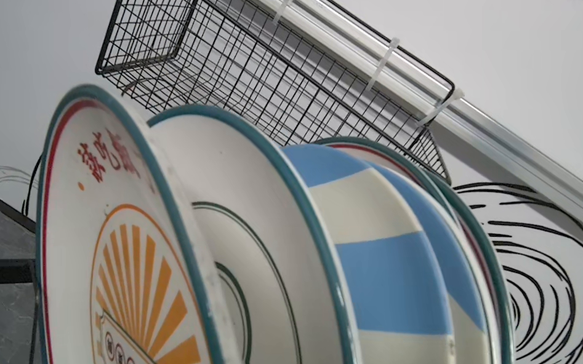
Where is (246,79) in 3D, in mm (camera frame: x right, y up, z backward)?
(-52, 101, -466)

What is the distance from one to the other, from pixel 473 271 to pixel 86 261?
16.0cm

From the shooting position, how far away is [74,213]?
0.579 feet

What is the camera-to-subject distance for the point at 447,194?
0.186 metres

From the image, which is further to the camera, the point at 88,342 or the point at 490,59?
the point at 490,59

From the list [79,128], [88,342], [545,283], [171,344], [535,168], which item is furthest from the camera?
[545,283]

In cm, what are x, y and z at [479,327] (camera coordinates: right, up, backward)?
(6.3, -4.7, -14.1)

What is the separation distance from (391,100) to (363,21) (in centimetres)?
7.4

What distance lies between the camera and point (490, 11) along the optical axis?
0.433 m

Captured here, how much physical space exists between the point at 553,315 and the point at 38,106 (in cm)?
70.9

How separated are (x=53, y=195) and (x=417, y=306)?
0.161 metres

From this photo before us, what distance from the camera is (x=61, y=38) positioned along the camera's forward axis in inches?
20.43

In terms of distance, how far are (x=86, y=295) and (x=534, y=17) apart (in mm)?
445

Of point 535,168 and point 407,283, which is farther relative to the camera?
point 535,168

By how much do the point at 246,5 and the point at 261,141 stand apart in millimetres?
359

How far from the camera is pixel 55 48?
0.523 metres

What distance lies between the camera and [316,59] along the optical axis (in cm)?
44.5

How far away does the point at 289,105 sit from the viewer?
0.452 m

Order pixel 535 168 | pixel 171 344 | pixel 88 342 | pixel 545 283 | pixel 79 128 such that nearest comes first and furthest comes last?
pixel 171 344 < pixel 79 128 < pixel 88 342 < pixel 535 168 < pixel 545 283

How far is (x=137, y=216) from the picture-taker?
139mm

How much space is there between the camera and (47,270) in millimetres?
194

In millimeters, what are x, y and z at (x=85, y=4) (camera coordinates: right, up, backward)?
(-248, 194, -501)

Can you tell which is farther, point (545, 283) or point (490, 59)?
point (545, 283)
